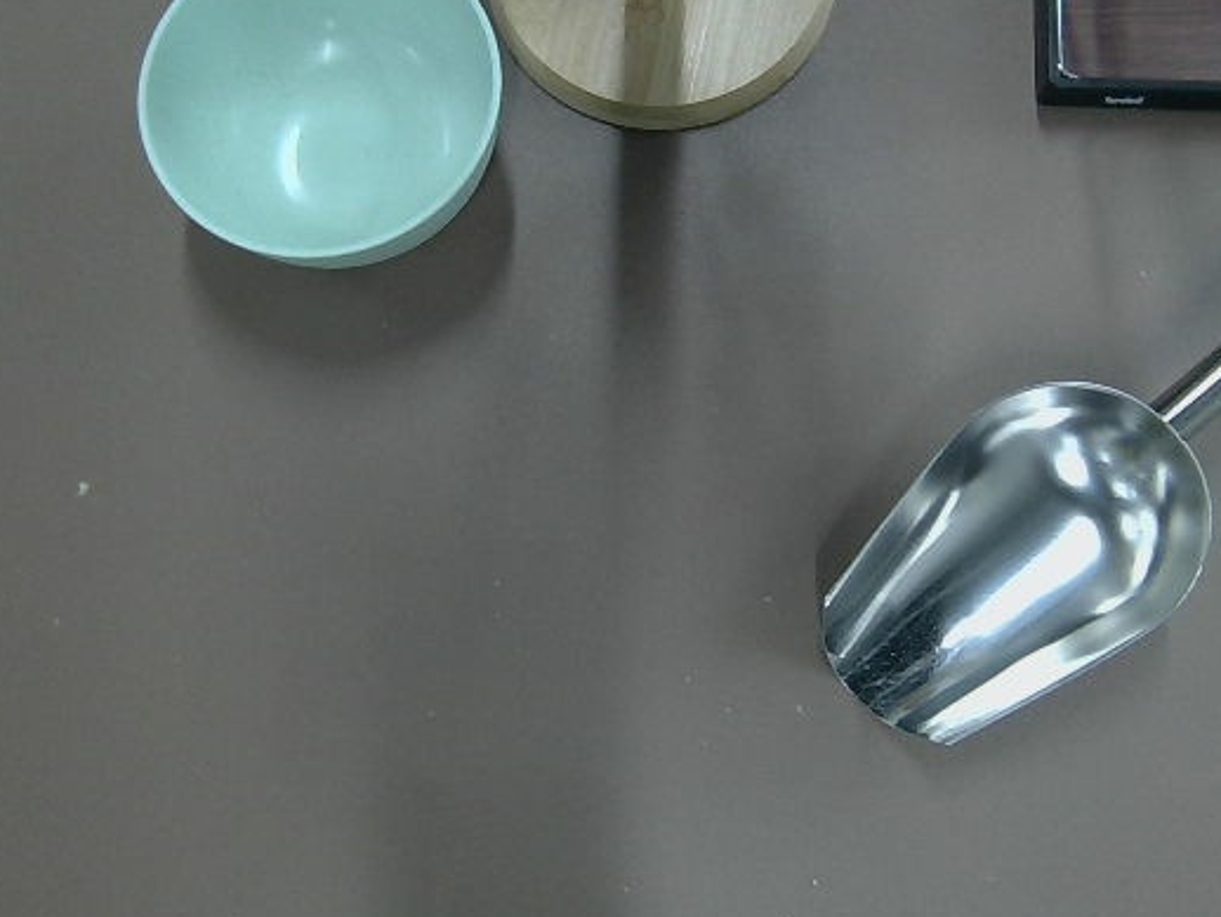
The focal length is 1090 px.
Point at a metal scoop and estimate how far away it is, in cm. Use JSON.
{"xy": [1045, 543], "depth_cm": 40.4}
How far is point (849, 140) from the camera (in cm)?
46.2
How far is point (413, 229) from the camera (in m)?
0.399
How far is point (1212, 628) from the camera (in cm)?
42.4
